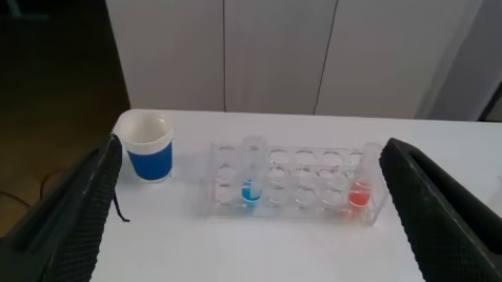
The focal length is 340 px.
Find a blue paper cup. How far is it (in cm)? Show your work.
Pixel: (146, 127)
Opposite edges: (143, 179), (145, 111)
Size in pixels = sqrt((145 - 143)^2 + (179 - 111)^2) = 68 px
Physical size ≈ 10.3 cm
Depth = focal length * physical size / size in pixels = 340 * 10.3 / 68 = 51.5 cm
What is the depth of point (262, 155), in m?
0.45
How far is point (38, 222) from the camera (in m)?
0.08
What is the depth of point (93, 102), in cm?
207.4
